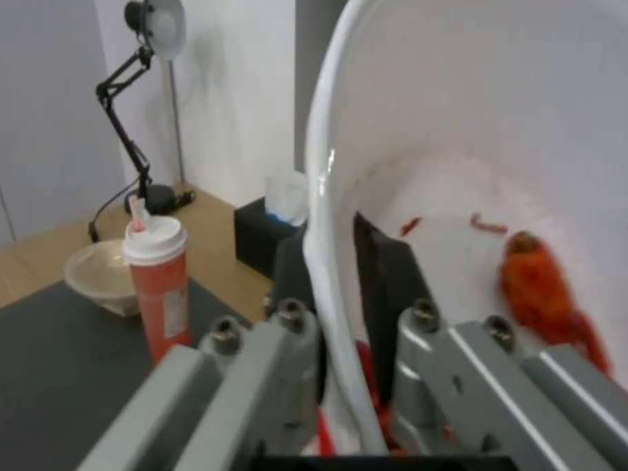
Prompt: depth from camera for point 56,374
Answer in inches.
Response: 21 in, roughly.

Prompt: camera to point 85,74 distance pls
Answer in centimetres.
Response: Roughly 124 cm.

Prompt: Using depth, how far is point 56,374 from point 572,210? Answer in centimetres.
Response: ~69 cm

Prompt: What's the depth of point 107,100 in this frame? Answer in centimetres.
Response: It's roughly 99 cm from the lens.

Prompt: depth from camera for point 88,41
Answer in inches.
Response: 48 in.

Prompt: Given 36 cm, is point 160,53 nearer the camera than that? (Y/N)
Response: N.

